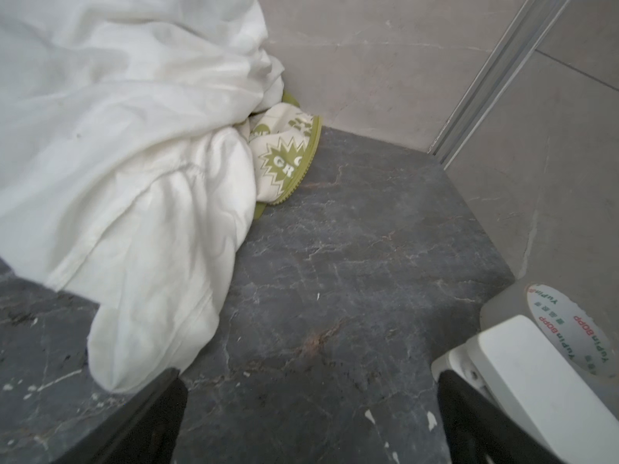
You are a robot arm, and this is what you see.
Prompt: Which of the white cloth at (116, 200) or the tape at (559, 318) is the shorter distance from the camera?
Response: white cloth

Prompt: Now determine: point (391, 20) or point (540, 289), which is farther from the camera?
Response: point (391, 20)

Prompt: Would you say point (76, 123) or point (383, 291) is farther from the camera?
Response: point (383, 291)

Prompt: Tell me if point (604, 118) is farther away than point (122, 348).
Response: Yes

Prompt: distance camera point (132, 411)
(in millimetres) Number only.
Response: 71

